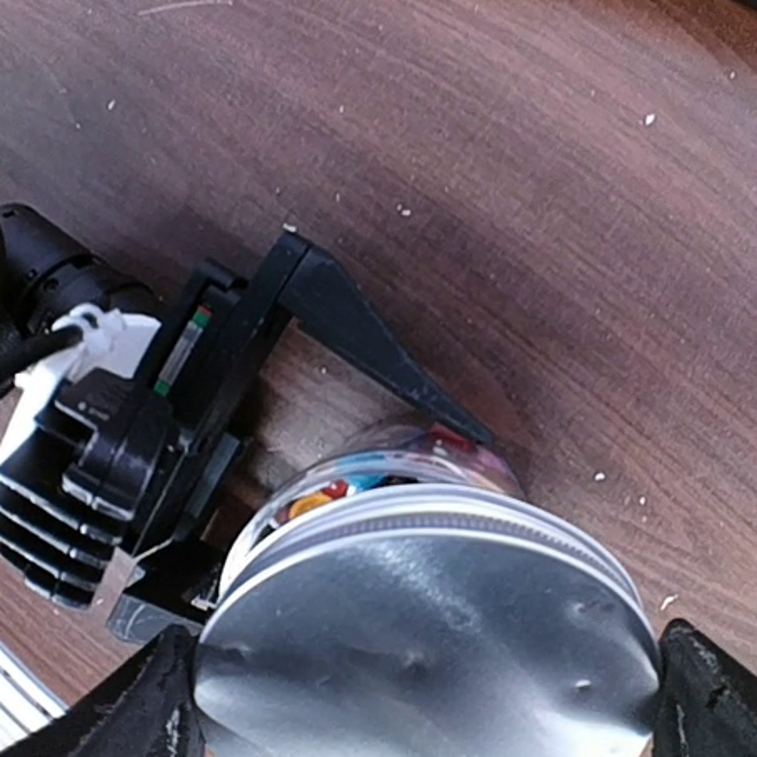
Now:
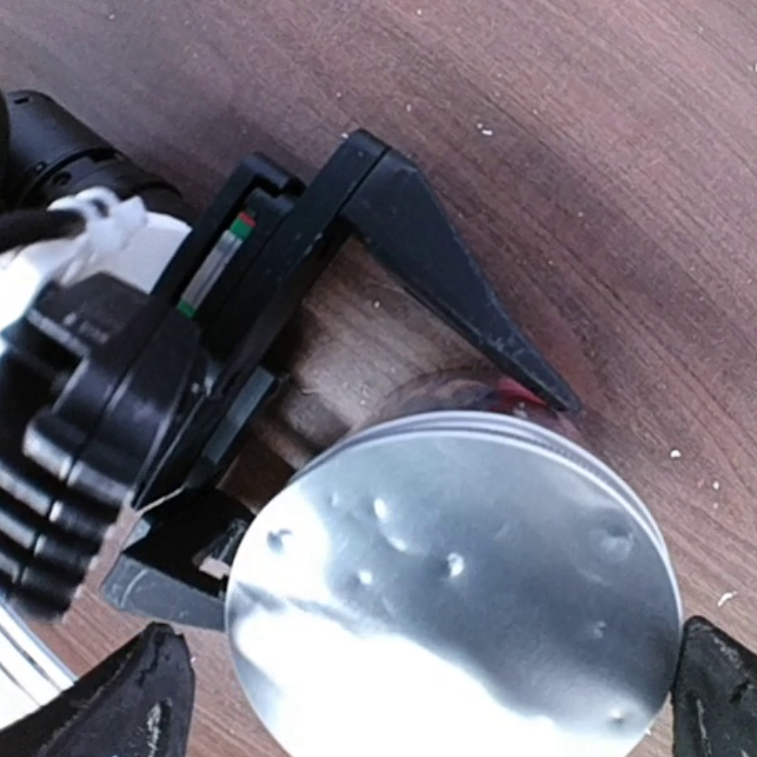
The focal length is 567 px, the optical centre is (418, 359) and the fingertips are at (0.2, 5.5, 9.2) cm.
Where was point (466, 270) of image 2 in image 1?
[381, 338]
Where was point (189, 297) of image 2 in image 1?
[164, 376]
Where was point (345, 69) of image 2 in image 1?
[282, 166]
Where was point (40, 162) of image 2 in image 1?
[31, 270]
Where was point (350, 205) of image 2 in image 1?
[284, 294]
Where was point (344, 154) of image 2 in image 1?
[275, 254]
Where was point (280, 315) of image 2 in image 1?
[238, 386]
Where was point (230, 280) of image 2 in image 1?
[196, 361]
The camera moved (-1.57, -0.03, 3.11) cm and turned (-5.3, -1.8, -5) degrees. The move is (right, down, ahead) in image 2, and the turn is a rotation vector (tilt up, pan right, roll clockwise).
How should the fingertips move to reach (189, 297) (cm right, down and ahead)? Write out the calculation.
Match in image 1: (164, 376)
Lens distortion: too large to triangulate
Depth: about 12.1 cm
Right of the camera: about -5.2 cm
Down from the camera: about -1.4 cm
From the fingertips = (right, down, depth) - fingertips = (-5.2, -1.4, 12.1) - (0.2, 5.5, 9.2) = (-5.4, -6.9, 2.9) cm
Between the fingers? no
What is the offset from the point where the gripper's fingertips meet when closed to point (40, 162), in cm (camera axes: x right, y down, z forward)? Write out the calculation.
Match in image 1: (31, 270)
Lens distortion: too large to triangulate
Depth: about 13.0 cm
Right of the camera: about -10.8 cm
Down from the camera: about -5.6 cm
From the fingertips = (right, down, depth) - fingertips = (-10.8, -5.6, 13.0) - (0.2, 5.5, 9.2) = (-11.0, -11.1, 3.8) cm
Between the fingers? no
